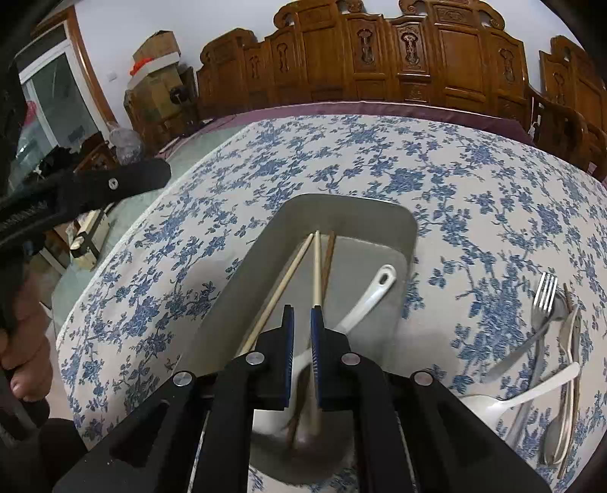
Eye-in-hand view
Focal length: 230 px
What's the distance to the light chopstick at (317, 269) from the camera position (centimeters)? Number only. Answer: 21.8
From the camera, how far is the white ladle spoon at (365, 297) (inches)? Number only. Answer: 7.2
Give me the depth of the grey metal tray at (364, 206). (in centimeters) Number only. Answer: 19.9
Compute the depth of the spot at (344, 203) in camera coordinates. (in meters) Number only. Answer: 0.207
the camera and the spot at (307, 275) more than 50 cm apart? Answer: No.
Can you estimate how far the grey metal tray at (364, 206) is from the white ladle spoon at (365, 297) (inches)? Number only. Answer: 3.1
